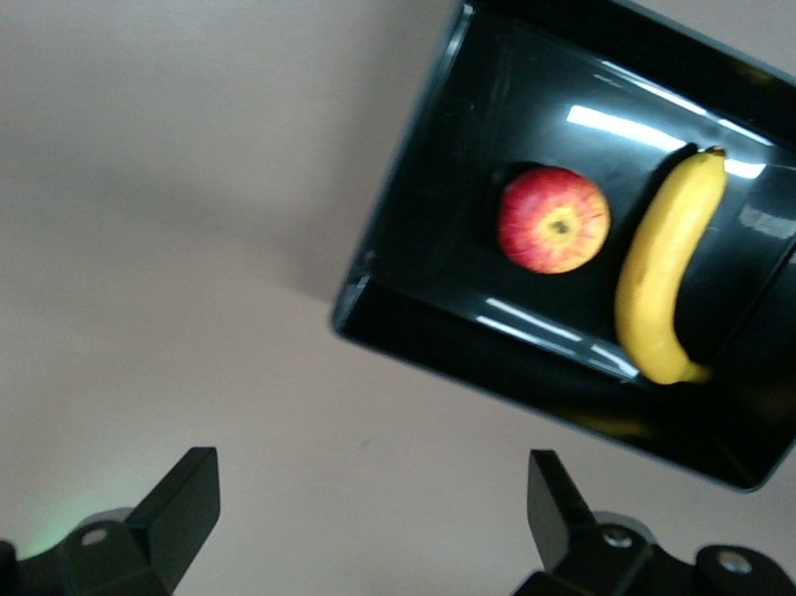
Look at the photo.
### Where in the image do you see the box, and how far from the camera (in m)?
[511, 98], 0.38 metres

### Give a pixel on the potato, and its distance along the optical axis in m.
This photo doesn't show any potato.

